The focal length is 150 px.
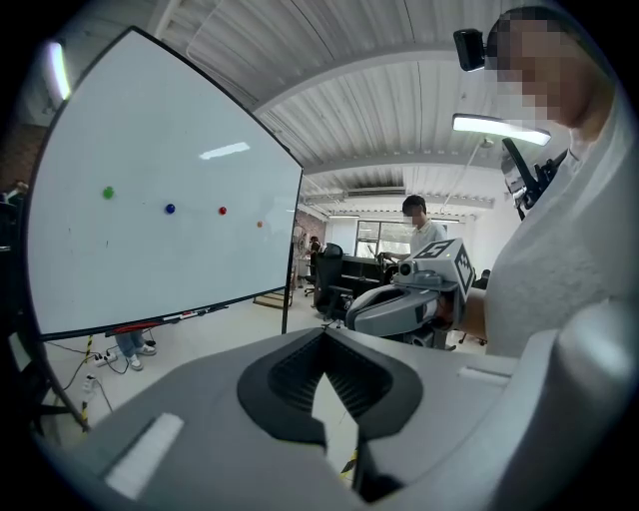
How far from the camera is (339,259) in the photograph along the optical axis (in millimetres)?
2002

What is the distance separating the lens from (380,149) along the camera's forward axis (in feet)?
7.47

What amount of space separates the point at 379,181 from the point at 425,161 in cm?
154.7

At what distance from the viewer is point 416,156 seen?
6.890 feet

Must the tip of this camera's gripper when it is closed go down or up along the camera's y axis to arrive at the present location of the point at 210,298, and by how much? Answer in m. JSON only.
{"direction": "down", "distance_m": 0.135}

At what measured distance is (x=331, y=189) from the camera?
4.16 meters

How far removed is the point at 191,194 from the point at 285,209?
1.962ft

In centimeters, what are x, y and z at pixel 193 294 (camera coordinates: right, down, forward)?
(-49.3, 15.6, 46.8)

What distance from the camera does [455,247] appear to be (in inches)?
6.33

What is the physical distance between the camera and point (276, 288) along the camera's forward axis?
3.233 feet

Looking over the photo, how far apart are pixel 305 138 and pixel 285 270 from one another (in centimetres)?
251.4

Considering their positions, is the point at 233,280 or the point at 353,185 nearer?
the point at 233,280

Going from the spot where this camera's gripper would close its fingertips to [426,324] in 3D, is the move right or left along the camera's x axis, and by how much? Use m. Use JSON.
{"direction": "right", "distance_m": 0.133}

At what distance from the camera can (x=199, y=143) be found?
1.266 feet

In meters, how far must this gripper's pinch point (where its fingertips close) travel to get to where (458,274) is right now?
0.16

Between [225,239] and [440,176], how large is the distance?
402.8cm

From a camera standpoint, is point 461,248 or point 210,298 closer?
point 461,248

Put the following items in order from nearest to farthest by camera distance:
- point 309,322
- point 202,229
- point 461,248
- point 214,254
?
1. point 461,248
2. point 202,229
3. point 214,254
4. point 309,322

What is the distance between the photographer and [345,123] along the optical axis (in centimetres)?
182.0

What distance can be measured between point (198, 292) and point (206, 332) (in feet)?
6.24

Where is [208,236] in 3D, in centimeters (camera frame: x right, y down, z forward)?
(-44.5, -7.4, 51.2)

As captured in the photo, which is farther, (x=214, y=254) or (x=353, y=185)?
(x=353, y=185)

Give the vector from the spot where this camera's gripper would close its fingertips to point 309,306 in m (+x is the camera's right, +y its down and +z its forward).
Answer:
(-0.260, 1.038, 2.923)

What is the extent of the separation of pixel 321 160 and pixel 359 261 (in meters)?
2.36

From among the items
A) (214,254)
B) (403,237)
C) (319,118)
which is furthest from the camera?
(403,237)

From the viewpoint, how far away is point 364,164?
258.2 cm

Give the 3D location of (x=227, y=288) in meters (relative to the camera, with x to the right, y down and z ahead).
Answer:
(-0.435, 0.159, 0.624)
